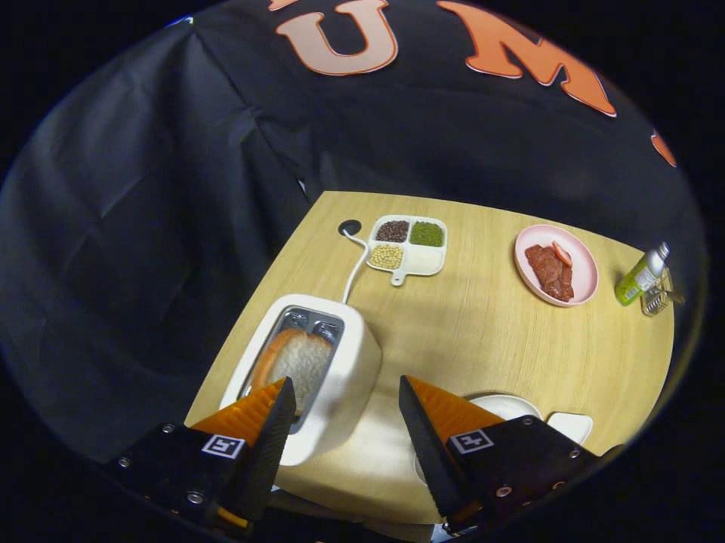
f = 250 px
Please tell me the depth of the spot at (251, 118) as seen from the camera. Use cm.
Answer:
~59.9cm
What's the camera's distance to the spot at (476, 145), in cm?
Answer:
~47.5cm
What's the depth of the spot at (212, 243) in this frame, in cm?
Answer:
~73.3cm
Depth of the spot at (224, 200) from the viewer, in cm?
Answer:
~71.1cm
